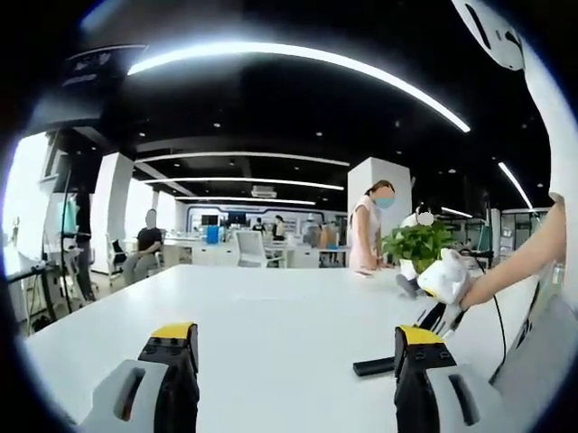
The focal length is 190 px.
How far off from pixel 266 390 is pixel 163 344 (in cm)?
22.3

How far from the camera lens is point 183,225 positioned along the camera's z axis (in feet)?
15.037

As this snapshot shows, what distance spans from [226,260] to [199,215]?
9.299ft

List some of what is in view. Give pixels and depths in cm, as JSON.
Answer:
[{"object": "potted plant", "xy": [418, 248], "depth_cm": 68.0}]

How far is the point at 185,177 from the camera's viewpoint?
4535 mm

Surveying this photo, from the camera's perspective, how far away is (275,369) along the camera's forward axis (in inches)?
10.21

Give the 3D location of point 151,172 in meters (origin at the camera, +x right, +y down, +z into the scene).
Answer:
(-4.011, -1.629, 3.848)

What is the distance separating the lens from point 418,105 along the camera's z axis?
5.473 ft

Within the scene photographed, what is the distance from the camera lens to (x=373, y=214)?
1.369 meters

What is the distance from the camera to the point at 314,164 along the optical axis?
4.150 meters

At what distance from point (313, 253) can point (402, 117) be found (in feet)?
7.981

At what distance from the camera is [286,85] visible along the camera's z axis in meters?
1.742

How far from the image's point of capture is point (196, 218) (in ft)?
15.385

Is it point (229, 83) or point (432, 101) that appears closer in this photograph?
point (432, 101)

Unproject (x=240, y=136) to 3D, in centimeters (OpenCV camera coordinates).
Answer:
(-97.6, -161.0, 280.6)

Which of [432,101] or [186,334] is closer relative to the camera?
[186,334]

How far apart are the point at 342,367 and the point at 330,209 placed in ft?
16.095

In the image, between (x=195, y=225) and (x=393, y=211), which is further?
(x=195, y=225)
